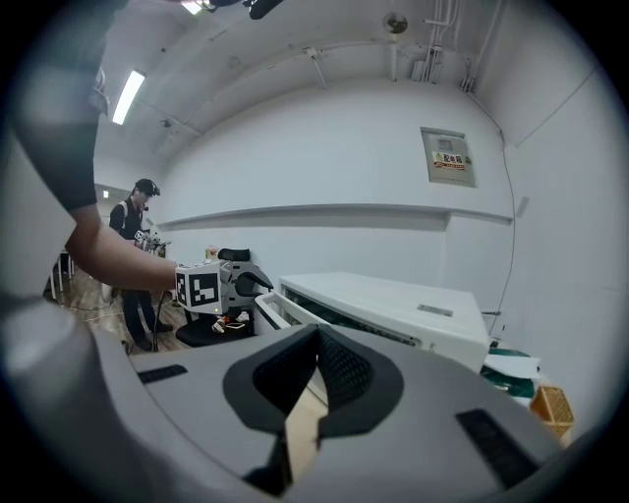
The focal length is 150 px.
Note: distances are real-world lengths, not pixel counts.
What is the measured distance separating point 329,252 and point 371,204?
1.771 ft

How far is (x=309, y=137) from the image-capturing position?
4.016 ft

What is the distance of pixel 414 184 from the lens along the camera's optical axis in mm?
951

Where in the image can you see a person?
[134,245]

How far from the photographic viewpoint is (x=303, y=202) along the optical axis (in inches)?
48.78

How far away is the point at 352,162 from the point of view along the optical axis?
1.10 m

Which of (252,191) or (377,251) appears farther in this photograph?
(252,191)

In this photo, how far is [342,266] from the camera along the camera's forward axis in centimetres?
127.1

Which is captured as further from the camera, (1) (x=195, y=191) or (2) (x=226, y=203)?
(1) (x=195, y=191)

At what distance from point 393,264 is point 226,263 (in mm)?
1192

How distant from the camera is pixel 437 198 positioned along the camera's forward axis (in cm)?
89.1

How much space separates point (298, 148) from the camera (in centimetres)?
125.9

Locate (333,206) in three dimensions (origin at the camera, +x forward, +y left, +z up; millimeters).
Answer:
(1231, -139, 385)

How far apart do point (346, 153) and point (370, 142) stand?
22.7cm

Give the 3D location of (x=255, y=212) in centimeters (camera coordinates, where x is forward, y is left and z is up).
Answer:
(153.7, 69.0, 43.3)

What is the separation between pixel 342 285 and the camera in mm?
332

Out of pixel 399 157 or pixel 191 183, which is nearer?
pixel 399 157

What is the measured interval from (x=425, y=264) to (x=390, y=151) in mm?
967
